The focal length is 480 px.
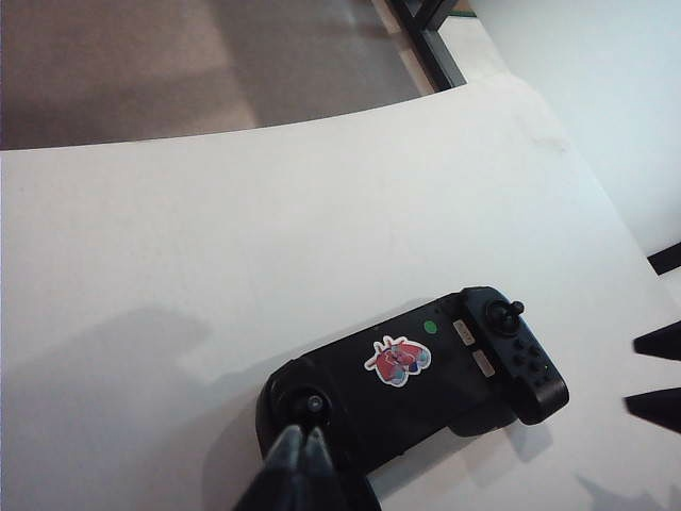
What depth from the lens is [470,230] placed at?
45.6cm

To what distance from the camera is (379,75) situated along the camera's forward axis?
66.12 inches

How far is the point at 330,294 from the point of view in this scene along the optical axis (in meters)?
0.366

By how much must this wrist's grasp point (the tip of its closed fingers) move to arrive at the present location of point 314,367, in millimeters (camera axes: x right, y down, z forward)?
(-13, 31, 205)

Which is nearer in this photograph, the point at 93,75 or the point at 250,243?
the point at 250,243

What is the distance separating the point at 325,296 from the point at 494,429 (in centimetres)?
16.4

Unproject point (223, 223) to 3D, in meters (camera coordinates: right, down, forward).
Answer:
(-0.092, -0.025, 0.356)

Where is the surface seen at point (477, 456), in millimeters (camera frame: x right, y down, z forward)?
(94, 146, 356)

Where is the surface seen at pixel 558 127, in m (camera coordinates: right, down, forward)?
(0.252, -0.157, 0.587)

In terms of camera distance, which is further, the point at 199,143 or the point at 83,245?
the point at 199,143

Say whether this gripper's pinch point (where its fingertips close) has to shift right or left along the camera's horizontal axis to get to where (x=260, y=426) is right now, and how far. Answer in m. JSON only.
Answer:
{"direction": "left", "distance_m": 0.045}

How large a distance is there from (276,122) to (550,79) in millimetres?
776

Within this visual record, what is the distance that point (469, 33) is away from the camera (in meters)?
1.736

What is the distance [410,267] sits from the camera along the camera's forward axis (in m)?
0.408

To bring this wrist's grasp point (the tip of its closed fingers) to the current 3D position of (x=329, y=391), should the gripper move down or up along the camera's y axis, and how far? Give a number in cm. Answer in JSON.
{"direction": "down", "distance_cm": 4.4}

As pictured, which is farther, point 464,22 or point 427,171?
point 464,22

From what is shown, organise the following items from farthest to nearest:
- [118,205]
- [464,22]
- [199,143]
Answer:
[464,22] > [199,143] > [118,205]

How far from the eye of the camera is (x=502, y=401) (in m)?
0.354

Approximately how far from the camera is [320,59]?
159.8 cm

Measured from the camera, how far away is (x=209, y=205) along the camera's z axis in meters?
0.356

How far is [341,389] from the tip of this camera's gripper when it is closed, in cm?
21.4

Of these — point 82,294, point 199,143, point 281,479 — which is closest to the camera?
point 281,479

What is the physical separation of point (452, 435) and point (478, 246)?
0.578 feet

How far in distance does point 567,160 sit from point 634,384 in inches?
10.17

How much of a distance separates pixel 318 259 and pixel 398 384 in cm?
11.5

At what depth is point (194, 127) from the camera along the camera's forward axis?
1.290 metres

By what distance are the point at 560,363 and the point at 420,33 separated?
1609 millimetres
